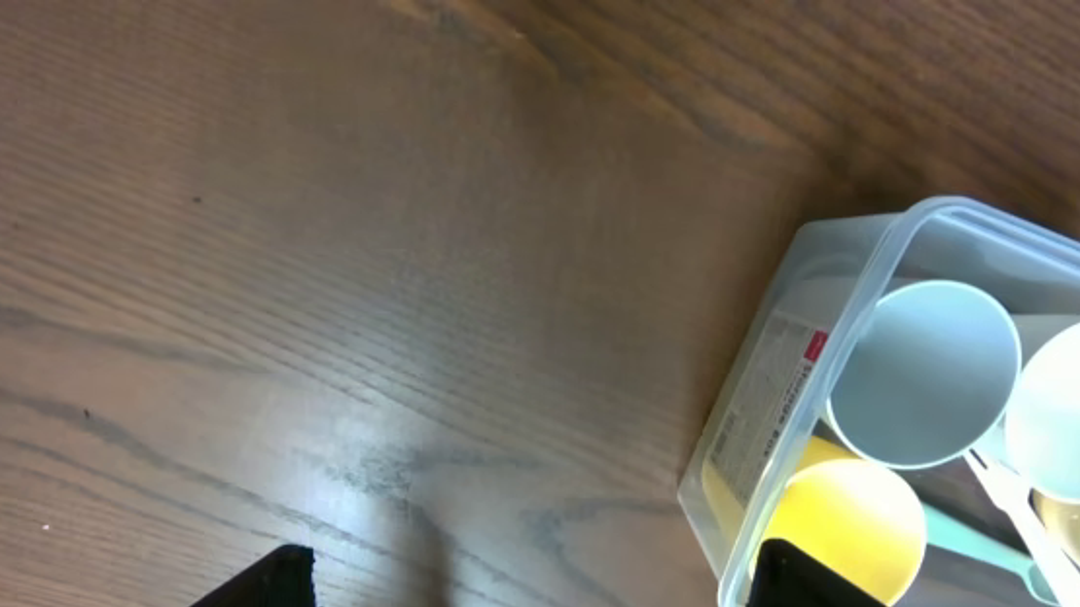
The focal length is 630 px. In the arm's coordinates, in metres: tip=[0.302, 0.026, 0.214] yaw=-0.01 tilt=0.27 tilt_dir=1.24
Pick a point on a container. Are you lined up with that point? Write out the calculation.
Container: pixel (954, 240)
Where the gripper would land: (482, 326)
Offset right in the image: about 0.181 m
Offset up in the image: about 0.047 m
Image right, in the arm's axes = (cos(yaw), sin(yaw)) = (cos(-0.01), sin(-0.01)) = (1.000, -0.010)
Image up, in the arm's axes = (-sin(yaw), cos(yaw)) = (0.010, 1.000)
Move = offset right * image right + offset up * image up = 0.181 * (1.000, -0.010) + 0.047 * (0.010, 1.000) = (0.181, 0.045) m
Target = tip + move = (0.302, 0.026) + (0.181, 0.045) = (0.483, 0.071) m
Length of the move = sqrt(0.181^2 + 0.045^2) = 0.187 m
Lined up (within 0.02 m)? 0.187 >= 0.02, so no
